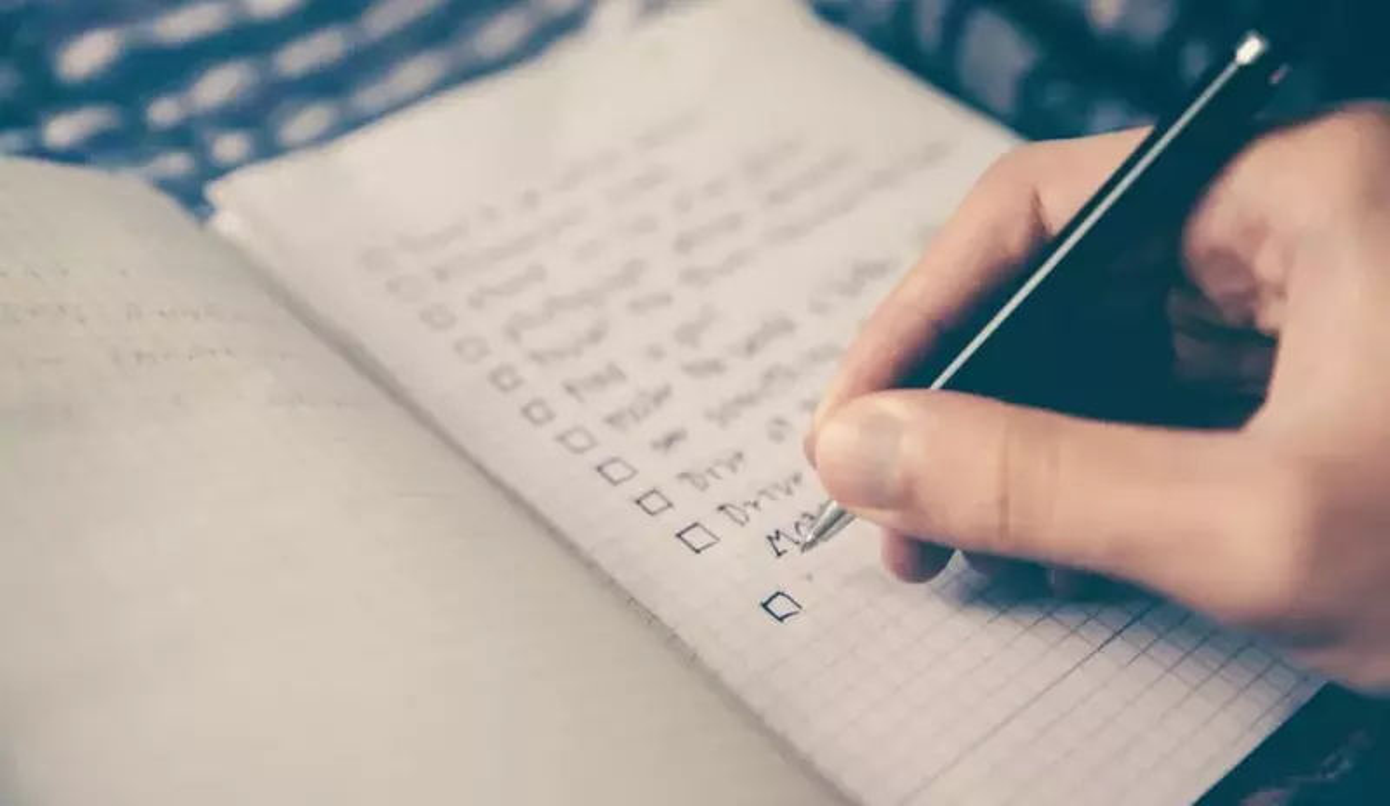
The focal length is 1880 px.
The pen @ (1125, 204) appears at a camera distance of 30cm.
The true width of the pen @ (1125, 204) is 1cm.
